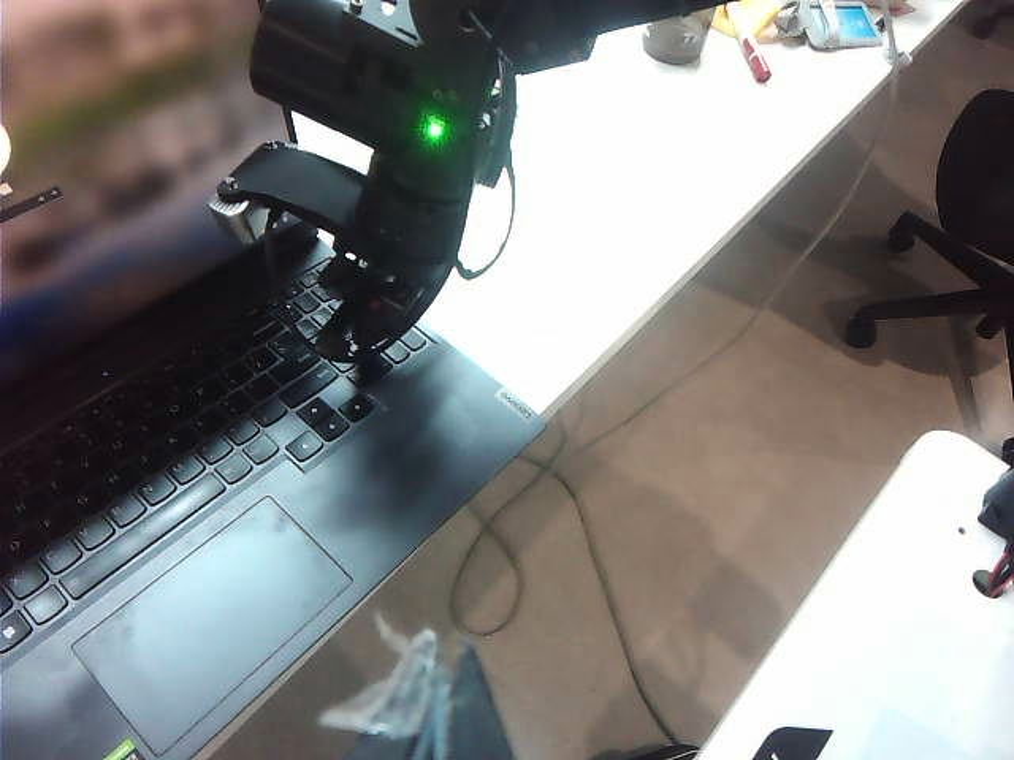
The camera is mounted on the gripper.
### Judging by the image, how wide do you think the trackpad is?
Approx. 7.2cm.

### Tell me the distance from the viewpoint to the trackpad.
Approx. 37.2cm.

